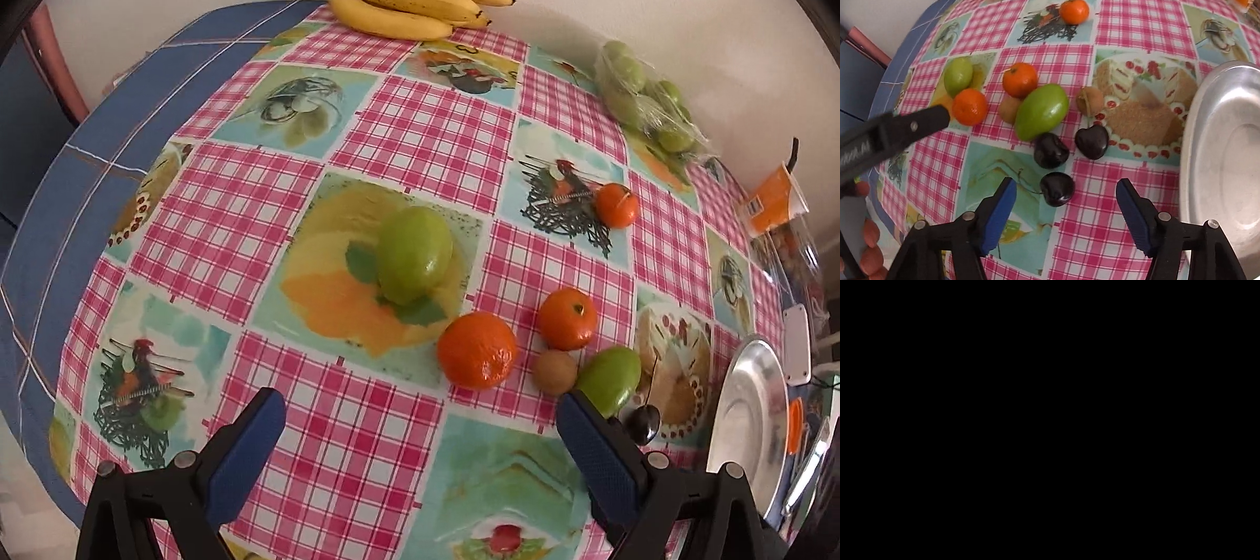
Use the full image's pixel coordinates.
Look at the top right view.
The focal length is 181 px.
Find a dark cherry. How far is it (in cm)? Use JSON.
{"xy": [1056, 189], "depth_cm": 13.0}
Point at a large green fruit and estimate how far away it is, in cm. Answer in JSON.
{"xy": [1041, 110], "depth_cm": 13.9}
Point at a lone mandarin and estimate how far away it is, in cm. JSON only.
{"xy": [1074, 10], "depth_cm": 17.5}
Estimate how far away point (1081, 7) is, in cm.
17.4
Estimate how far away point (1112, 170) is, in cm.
14.4
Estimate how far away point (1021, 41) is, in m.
0.21
